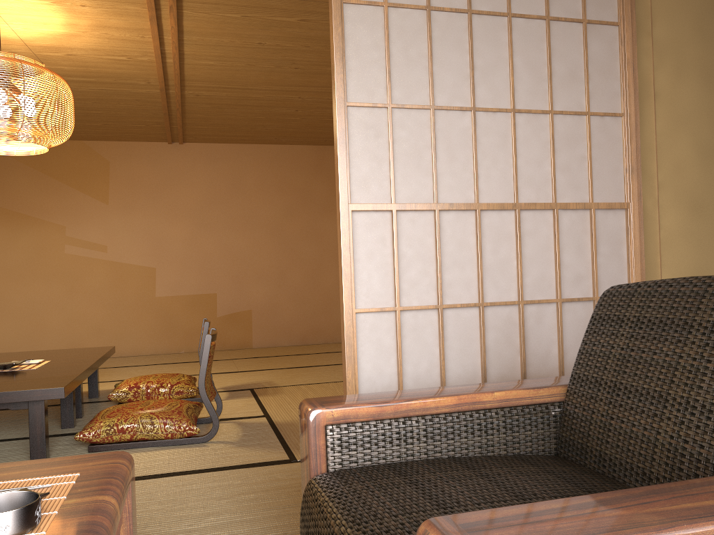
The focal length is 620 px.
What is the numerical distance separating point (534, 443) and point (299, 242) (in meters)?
6.44

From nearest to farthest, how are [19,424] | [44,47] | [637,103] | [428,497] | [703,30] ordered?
[428,497]
[637,103]
[703,30]
[19,424]
[44,47]

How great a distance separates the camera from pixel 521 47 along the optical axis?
3.46 m

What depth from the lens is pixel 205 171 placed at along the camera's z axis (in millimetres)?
7419

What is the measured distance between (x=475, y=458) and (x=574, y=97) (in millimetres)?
2891

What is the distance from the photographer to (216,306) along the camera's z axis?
293 inches

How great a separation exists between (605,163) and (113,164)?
565 centimetres

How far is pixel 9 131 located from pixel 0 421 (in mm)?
1763

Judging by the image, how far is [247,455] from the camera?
112 inches

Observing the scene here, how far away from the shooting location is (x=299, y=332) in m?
7.70

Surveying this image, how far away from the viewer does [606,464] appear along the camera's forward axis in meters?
1.23

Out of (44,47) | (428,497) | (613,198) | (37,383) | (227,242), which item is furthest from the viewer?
(227,242)

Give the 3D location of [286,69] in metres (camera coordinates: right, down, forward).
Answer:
(-0.57, -1.69, 4.96)

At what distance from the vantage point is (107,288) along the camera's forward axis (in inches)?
280

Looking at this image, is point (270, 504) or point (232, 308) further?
point (232, 308)

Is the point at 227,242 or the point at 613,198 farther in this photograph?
the point at 227,242

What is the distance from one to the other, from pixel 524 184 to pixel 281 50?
228cm

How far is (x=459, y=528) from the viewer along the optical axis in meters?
0.65

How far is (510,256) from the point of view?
2.73 m

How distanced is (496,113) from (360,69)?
0.77m

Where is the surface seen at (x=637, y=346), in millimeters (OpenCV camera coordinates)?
(567, 135, 1249)

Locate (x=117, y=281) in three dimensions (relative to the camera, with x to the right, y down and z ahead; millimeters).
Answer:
(-2770, 22, 7150)

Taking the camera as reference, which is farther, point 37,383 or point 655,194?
point 37,383
